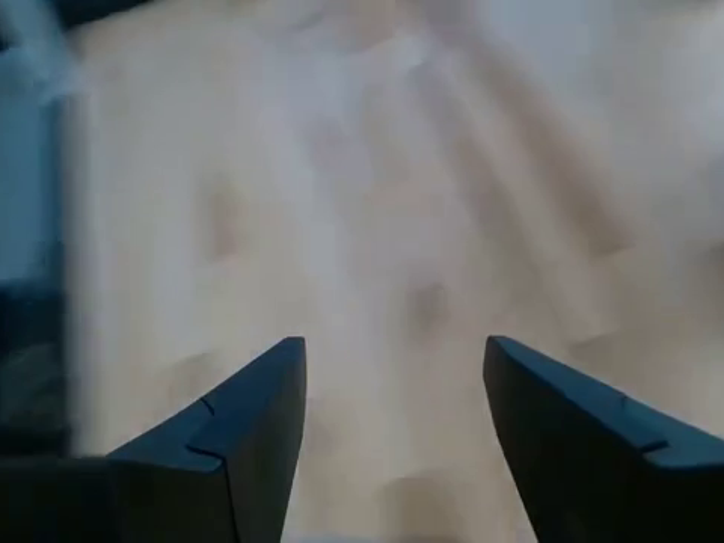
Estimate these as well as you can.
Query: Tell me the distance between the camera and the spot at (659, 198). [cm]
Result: 36.1
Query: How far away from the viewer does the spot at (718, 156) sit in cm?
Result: 37.1
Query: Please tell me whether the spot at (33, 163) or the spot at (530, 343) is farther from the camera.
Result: spot at (33, 163)
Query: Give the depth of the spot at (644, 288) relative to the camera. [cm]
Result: 33.2
